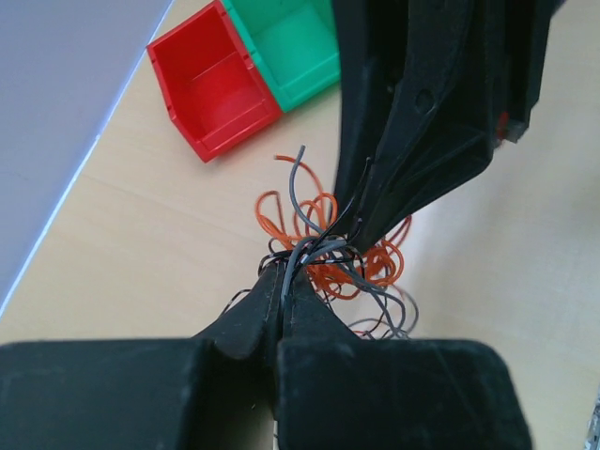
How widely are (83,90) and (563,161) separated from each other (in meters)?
0.639

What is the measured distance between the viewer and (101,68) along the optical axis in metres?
0.572

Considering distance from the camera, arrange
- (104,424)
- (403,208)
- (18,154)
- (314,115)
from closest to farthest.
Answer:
1. (104,424)
2. (403,208)
3. (314,115)
4. (18,154)

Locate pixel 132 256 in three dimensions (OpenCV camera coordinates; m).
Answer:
(-0.225, 0.043, 0.493)

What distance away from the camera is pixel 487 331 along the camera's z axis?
336 mm

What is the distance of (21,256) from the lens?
0.550m

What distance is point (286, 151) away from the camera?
46.8 cm

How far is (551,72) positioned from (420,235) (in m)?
0.226

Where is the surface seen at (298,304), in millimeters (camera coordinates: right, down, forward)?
(0, 22, 99)

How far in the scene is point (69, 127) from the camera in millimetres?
556

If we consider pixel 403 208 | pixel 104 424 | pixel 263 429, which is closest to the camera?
pixel 104 424

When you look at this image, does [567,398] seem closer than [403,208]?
No

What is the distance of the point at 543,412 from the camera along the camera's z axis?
1.001 feet

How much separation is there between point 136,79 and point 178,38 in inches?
5.96

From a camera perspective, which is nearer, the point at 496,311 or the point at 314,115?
the point at 496,311

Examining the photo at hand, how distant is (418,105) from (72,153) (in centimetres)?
59.4

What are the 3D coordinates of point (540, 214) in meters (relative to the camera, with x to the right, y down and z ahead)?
(0.234, -0.010, 0.353)

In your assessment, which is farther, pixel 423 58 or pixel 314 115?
pixel 314 115

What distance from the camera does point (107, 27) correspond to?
0.561 m

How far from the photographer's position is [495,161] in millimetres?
382

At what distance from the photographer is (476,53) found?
4.90 inches

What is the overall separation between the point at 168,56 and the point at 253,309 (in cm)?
51.1

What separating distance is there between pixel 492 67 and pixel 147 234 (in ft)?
1.520
